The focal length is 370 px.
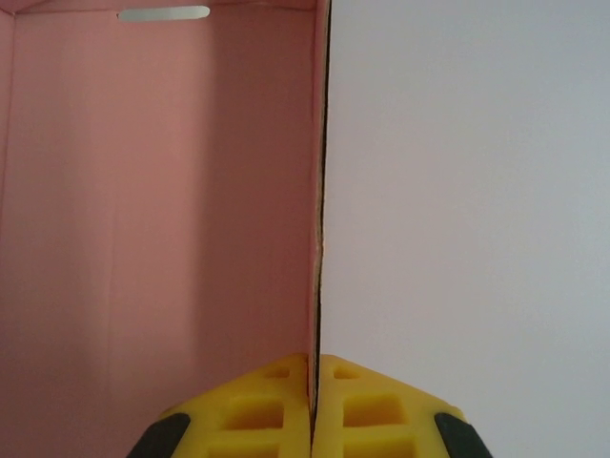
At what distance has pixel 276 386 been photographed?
7.3 cm

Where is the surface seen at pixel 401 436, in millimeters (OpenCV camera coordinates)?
(15, 33, 59)

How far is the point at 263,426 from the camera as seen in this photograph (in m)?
0.071

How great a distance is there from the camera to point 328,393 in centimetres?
7.0

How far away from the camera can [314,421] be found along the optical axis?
0.063 metres

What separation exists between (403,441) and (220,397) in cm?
3.3

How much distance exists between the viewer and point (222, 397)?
0.069m

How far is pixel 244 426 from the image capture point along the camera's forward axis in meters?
0.071

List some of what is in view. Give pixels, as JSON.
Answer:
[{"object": "paper box", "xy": [163, 191]}]

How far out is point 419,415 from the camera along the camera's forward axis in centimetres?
6.4

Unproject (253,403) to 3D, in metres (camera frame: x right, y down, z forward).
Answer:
(-0.010, 0.033, 0.071)

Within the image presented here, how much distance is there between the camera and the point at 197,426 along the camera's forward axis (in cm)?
6.0
